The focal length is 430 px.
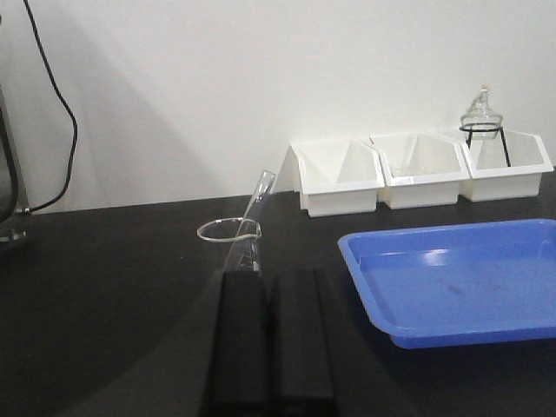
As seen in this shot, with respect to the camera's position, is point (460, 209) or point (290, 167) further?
point (290, 167)

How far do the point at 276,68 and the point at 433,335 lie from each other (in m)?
0.70

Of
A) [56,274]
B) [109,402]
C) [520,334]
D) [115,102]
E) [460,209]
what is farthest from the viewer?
[115,102]

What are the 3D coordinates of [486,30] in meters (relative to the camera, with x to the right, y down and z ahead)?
(0.473, -0.351, 0.955)

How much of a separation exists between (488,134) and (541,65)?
0.27m

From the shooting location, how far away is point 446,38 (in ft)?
3.13

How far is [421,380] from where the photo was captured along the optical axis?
1.264 feet

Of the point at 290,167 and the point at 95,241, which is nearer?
the point at 95,241

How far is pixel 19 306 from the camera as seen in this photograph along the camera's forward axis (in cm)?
58.4

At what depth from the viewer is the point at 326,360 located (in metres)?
0.08

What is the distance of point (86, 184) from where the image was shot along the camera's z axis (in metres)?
1.00

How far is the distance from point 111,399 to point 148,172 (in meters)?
0.97

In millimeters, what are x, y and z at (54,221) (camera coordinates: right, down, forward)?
(-474, 70, 944)

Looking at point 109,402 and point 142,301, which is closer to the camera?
point 109,402

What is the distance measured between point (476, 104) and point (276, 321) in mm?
906

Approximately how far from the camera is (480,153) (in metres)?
0.96

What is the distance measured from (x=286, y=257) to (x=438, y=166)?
1.425 feet

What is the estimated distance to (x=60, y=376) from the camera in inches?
17.11

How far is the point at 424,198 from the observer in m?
0.83

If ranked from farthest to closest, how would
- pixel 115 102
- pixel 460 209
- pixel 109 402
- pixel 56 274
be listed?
1. pixel 115 102
2. pixel 460 209
3. pixel 56 274
4. pixel 109 402

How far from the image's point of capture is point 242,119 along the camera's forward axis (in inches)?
38.62

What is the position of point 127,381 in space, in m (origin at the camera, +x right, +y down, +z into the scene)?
(-0.024, 0.032, 0.072)

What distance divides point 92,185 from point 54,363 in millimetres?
612
